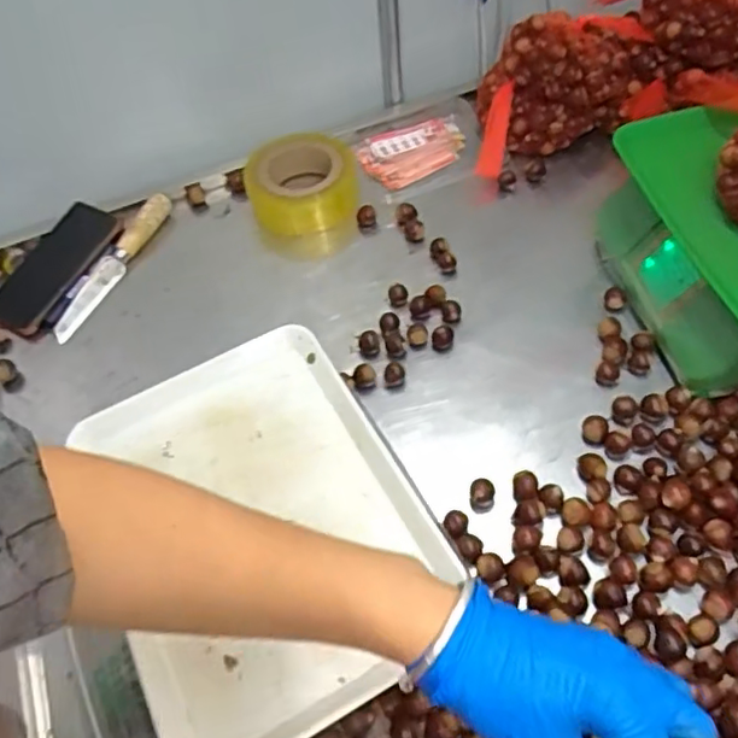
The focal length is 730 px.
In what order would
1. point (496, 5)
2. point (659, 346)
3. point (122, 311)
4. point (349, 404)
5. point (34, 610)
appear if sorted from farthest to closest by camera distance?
point (496, 5) > point (122, 311) > point (659, 346) > point (349, 404) > point (34, 610)

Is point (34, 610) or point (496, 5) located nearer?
point (34, 610)

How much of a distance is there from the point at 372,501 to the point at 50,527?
249mm

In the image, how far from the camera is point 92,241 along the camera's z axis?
78.0 centimetres

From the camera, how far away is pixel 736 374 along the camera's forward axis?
61.4 centimetres

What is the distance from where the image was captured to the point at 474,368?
0.695 meters

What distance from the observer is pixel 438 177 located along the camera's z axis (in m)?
0.820

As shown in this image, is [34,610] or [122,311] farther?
[122,311]

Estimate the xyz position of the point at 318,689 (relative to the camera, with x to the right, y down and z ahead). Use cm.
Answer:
(-3.1, 19.7, 46.1)

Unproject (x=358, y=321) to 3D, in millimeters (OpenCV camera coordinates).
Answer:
(-11, -49, 722)

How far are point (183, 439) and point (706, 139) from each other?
544 mm

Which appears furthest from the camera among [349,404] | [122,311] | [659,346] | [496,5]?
[496,5]

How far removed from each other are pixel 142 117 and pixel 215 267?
0.227 m

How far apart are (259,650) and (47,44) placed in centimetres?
60.7

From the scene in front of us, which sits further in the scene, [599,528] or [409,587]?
[599,528]

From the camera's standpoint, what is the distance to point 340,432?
0.559 m

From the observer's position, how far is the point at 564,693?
0.336 meters

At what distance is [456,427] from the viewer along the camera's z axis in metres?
0.660

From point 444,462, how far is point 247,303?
10.55 inches

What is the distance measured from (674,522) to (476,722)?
0.303 meters

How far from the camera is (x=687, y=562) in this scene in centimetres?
55.9

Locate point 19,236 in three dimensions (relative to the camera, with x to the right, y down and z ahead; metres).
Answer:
(-0.387, -0.147, 0.796)

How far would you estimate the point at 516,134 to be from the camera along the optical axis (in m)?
0.815
